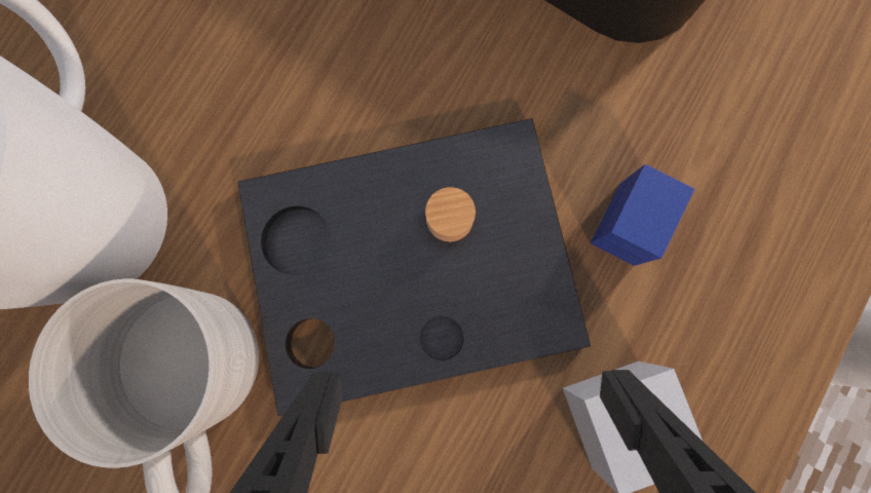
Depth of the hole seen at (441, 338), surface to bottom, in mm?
8 millimeters.
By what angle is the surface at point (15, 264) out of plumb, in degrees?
2°.
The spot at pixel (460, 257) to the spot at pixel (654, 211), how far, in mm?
91 millimeters.
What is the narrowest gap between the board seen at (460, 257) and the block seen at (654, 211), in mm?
15 millimeters.
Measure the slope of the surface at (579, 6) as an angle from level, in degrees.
90°.
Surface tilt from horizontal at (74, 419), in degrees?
88°.
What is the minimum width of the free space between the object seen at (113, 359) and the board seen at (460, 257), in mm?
6 millimeters.
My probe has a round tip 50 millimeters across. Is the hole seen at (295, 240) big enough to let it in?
No.
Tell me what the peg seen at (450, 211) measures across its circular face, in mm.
23 millimeters.
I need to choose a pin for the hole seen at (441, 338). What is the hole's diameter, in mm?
21 millimeters.
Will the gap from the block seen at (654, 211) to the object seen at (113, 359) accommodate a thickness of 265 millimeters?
No.
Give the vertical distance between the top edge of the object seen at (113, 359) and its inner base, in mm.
53 millimeters.
